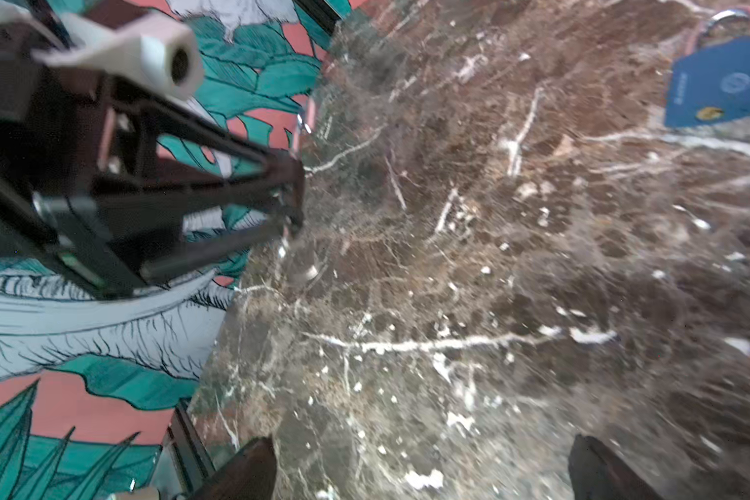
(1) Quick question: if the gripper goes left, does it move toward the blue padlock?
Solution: No.
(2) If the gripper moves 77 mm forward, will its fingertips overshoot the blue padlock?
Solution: No.
